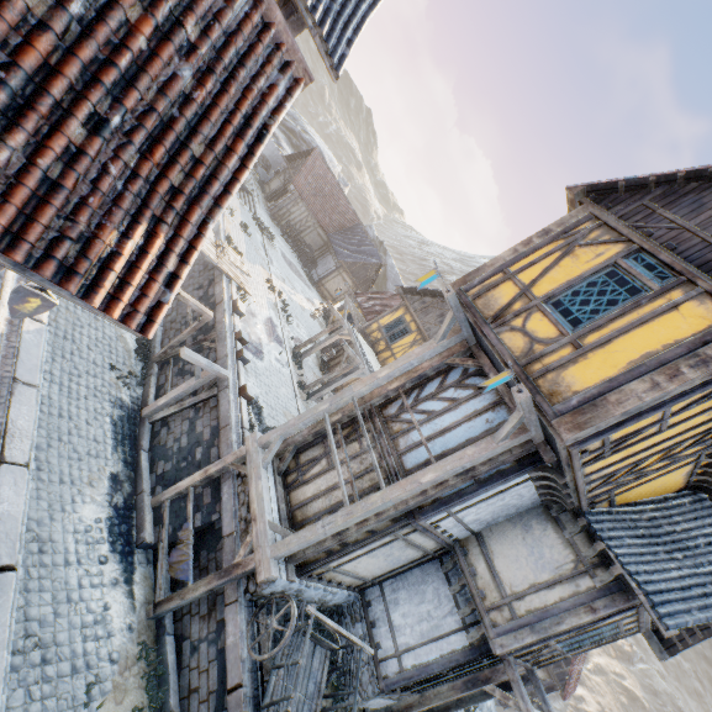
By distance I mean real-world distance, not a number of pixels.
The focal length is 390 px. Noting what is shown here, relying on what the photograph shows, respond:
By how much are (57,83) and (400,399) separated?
8149 millimetres

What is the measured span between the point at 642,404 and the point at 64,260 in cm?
712

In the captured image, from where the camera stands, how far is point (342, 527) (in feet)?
25.5

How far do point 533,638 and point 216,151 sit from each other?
398 inches

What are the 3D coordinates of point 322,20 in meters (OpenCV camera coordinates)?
(-0.61, -6.07, 7.35)

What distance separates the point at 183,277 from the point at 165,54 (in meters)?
2.09

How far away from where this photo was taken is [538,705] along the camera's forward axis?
950cm

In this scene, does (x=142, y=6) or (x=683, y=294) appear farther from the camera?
(x=683, y=294)

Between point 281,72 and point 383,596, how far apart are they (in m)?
11.3

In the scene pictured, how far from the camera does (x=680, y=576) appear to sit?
7.68m

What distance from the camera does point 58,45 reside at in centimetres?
323

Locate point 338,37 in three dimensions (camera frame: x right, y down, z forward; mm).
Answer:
(-336, -6121, 7806)

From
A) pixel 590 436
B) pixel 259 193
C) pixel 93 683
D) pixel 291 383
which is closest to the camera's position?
pixel 590 436

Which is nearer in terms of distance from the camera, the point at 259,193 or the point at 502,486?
the point at 502,486

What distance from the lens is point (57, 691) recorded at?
643 cm

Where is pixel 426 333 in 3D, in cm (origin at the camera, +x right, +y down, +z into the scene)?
(366, -112, 2065)

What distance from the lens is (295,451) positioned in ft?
33.5

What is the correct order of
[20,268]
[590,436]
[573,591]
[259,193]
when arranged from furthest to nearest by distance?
1. [259,193]
2. [573,591]
3. [590,436]
4. [20,268]

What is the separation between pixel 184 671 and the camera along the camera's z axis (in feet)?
26.1

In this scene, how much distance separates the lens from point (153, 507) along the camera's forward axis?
1047 cm

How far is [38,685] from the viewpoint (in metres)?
6.29

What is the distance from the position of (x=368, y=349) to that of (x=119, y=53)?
17072 millimetres

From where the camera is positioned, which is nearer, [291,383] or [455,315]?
[455,315]
